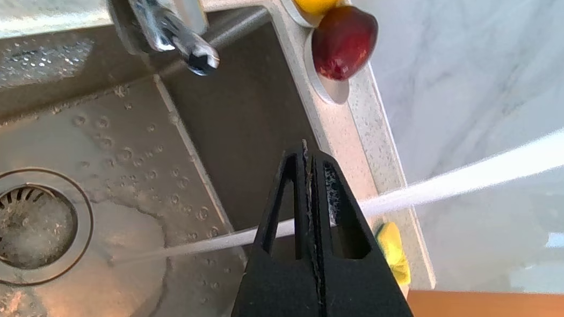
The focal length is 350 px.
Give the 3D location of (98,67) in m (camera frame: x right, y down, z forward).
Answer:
(-0.170, -0.085, 0.319)

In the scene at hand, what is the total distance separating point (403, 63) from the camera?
48.4 cm

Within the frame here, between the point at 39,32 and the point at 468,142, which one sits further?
the point at 468,142

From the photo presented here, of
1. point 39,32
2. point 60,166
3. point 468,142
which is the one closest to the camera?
point 39,32

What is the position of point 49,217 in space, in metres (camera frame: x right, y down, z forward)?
(-0.248, 0.063, 0.360)

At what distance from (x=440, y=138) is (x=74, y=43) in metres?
0.456

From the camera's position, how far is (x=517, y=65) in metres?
0.428

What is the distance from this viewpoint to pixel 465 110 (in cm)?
47.2

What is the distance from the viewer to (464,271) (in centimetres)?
56.7

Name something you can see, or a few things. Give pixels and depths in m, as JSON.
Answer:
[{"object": "steel sink", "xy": [130, 134], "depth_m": 0.458}]

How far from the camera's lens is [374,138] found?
529 mm

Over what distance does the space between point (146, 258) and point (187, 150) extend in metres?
0.172

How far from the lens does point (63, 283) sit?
352mm

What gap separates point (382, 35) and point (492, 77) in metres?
0.148

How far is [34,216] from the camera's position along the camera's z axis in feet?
1.146

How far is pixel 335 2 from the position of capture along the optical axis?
1.398 ft

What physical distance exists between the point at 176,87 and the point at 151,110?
0.161ft
